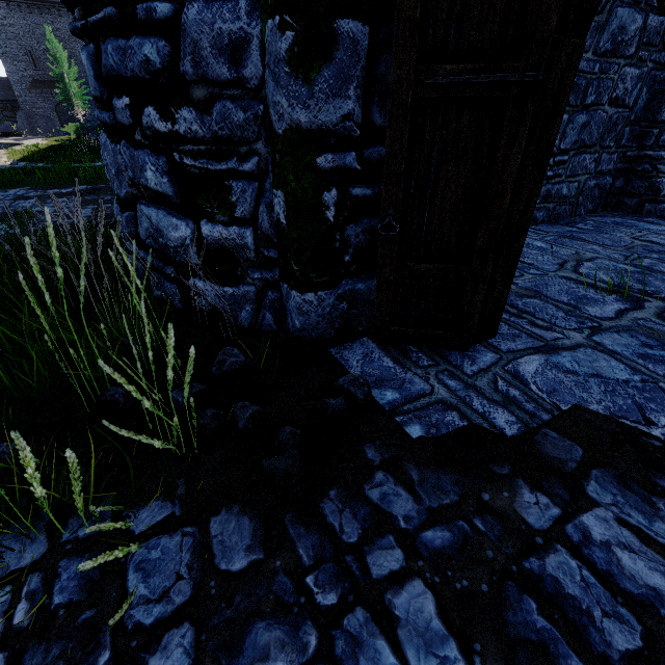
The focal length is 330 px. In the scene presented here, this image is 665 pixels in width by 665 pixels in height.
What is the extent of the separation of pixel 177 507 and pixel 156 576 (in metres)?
0.30

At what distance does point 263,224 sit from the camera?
271 centimetres

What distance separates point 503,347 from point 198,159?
295 centimetres

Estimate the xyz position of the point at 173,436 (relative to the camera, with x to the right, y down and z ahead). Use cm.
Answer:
(-99, 65, 206)

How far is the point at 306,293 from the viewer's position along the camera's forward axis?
254cm

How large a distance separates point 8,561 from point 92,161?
20.1 metres

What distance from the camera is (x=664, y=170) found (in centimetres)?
645

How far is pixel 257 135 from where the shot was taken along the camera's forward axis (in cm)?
250

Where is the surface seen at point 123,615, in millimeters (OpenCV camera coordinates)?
(-830, 1123, 1318)

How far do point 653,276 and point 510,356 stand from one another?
9.98 feet

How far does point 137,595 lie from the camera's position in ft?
4.50

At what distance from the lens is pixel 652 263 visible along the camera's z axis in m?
4.56

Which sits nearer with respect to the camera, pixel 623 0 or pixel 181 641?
pixel 181 641

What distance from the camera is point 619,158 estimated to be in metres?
6.61

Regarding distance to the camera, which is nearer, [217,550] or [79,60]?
[217,550]

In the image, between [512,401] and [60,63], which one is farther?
[60,63]

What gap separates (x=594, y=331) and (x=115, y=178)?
15.9 feet

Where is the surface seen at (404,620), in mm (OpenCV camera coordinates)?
(282, 1125, 1298)

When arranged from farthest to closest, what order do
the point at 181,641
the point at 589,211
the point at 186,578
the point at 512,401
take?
the point at 589,211, the point at 512,401, the point at 186,578, the point at 181,641

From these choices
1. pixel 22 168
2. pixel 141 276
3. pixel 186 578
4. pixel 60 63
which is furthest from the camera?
pixel 60 63

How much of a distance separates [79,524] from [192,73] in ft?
9.55

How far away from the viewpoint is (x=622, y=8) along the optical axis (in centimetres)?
484

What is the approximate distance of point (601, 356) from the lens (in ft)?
9.03
